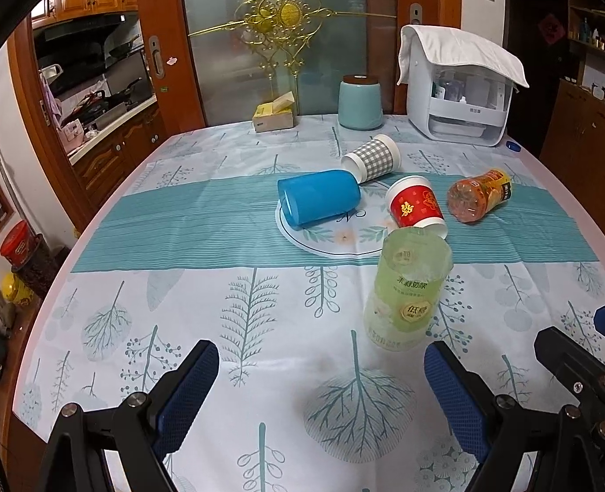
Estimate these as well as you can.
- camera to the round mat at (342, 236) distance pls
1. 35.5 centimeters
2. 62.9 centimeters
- 1
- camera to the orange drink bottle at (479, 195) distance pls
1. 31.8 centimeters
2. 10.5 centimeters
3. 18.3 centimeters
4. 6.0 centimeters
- 1
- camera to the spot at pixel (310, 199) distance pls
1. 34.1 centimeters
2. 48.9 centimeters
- 1
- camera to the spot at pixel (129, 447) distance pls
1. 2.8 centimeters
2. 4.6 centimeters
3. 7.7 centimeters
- 2
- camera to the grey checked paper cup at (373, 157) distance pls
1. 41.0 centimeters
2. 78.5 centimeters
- 1
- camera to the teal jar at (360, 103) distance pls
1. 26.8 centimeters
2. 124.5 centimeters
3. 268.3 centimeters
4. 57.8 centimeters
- 4
